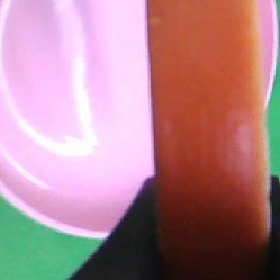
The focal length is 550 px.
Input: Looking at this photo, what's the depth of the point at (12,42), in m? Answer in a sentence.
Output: Seen from the camera, the point at (12,42) lies at a depth of 0.287 m.
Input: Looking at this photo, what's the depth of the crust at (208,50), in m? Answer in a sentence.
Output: Seen from the camera, the crust at (208,50) lies at a depth of 0.081 m.
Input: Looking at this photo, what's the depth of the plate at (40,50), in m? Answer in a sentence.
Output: Seen from the camera, the plate at (40,50) lies at a depth of 0.297 m.
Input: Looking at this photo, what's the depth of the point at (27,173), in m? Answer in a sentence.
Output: Seen from the camera, the point at (27,173) lies at a depth of 0.293 m.
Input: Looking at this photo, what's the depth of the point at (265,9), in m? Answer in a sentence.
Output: Seen from the camera, the point at (265,9) lies at a depth of 0.356 m.
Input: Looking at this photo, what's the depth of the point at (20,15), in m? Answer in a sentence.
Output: Seen from the camera, the point at (20,15) lies at a depth of 0.287 m.
